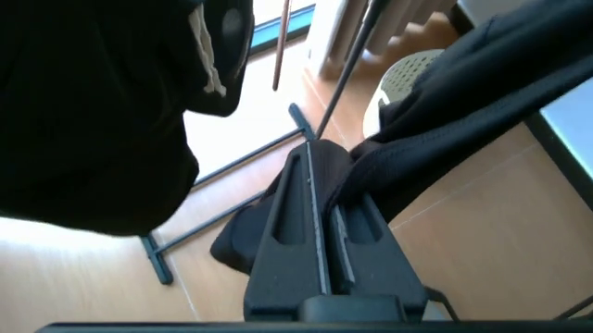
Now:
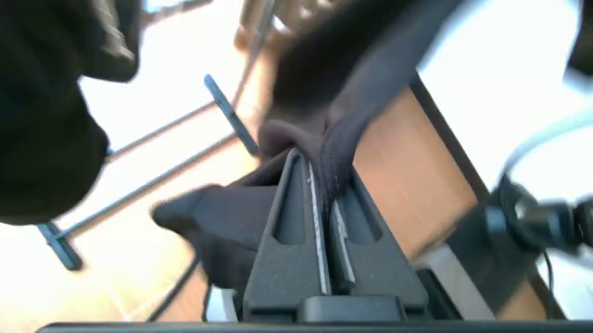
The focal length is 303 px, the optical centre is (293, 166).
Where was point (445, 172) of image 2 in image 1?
[570, 215]
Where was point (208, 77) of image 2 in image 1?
[293, 105]
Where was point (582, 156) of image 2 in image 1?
out of view
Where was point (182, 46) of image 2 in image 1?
[271, 80]
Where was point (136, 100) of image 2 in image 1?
[229, 130]
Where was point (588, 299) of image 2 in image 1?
out of view
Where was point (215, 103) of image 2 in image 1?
[300, 131]
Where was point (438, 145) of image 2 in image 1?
[559, 181]
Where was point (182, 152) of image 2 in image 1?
[266, 179]
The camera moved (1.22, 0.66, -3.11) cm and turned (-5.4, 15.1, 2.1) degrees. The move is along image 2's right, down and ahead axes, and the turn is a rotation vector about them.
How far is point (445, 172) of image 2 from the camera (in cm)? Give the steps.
Same point in image 1: (570, 215)
Lens distortion: small
With the camera's turn undone = (570, 215) rotated by (5.4, -15.1, -2.1) degrees = (449, 173)
Disparity in x = 449 − 445 = 4 px, too small to triangulate
Depth by eye ≈ 153.6 cm
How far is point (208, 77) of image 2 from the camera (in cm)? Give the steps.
Same point in image 1: (293, 105)
Lens distortion: small
With the camera's turn undone = (293, 105) rotated by (5.4, -15.1, -2.1) degrees = (207, 73)
Disparity in y = 73 − 77 = -4 px, too small to triangulate
Depth by eye ≈ 125.3 cm
